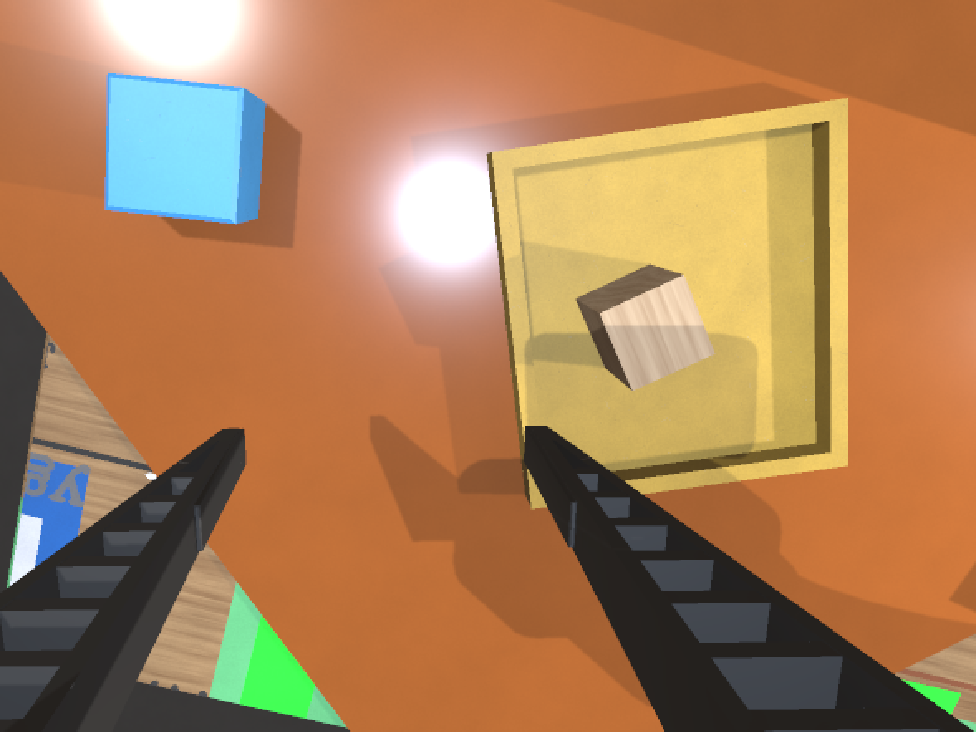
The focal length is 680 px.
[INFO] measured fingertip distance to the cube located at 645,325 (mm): 108
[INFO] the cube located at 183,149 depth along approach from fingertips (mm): 58
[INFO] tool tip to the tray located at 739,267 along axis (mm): 94
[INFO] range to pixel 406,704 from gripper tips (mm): 186
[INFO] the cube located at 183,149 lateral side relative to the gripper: left
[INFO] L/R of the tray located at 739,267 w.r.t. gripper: right
